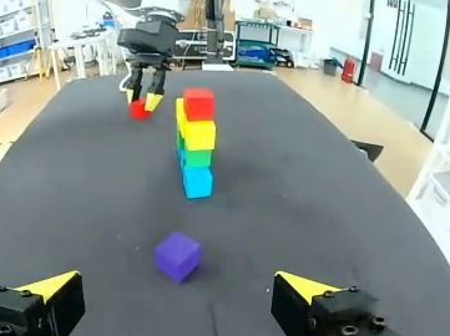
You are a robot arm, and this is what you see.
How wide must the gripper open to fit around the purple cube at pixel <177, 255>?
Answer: 3.9 cm
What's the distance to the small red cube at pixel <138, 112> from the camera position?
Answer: That's 49.9 cm.
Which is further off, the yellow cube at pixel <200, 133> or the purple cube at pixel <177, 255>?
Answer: The yellow cube is further.
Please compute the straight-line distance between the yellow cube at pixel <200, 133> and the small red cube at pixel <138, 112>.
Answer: approx 25.0 cm
